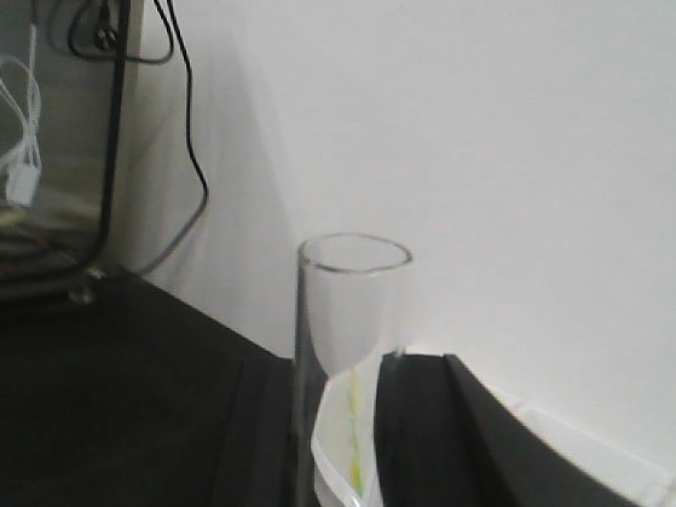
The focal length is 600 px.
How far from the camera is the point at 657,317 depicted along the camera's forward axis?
1.917 feet

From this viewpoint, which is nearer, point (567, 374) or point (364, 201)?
point (567, 374)

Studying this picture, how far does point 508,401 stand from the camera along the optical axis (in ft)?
2.21

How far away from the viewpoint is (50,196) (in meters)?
0.91

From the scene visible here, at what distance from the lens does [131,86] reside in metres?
0.93

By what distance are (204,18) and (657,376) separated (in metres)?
0.83

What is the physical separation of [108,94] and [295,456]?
940mm

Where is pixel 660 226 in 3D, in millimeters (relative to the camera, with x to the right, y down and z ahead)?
(311, -26, 575)

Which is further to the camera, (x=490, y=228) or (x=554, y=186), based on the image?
(x=490, y=228)

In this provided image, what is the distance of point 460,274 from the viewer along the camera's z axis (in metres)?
0.72

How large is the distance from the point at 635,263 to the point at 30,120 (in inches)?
32.13

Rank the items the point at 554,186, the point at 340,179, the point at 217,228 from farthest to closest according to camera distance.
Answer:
the point at 217,228
the point at 340,179
the point at 554,186

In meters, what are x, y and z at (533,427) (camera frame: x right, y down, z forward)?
(0.210, 0.187, 0.647)

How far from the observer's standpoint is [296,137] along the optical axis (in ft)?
2.86

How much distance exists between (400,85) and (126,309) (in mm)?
592

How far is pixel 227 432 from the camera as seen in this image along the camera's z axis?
88 millimetres

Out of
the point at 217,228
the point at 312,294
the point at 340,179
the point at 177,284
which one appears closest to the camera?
the point at 312,294

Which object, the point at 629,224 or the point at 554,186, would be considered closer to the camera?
the point at 629,224

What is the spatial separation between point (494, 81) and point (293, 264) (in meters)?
0.39

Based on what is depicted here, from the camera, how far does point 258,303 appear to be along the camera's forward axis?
3.133 feet

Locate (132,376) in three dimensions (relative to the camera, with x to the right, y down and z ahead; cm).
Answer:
(-27.2, 16.4, 80.3)

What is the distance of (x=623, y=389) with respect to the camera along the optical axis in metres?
0.61

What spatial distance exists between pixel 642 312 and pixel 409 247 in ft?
0.91
